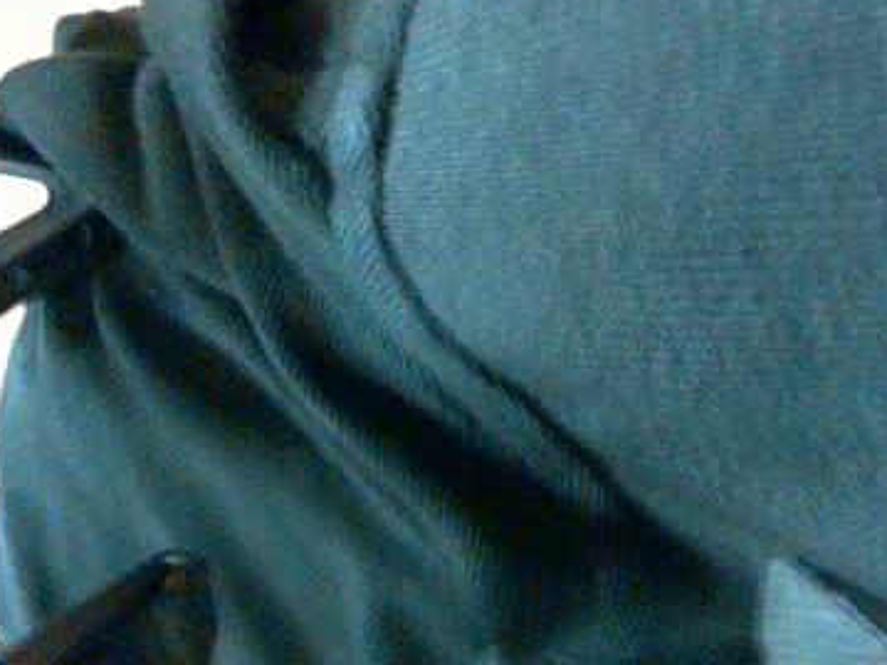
Tell me the end-effector-frame translation to the black garment located at (487, 265). I need it in cm.
0.1 centimeters left, 3.5 centimeters up, 1.7 centimeters forward.
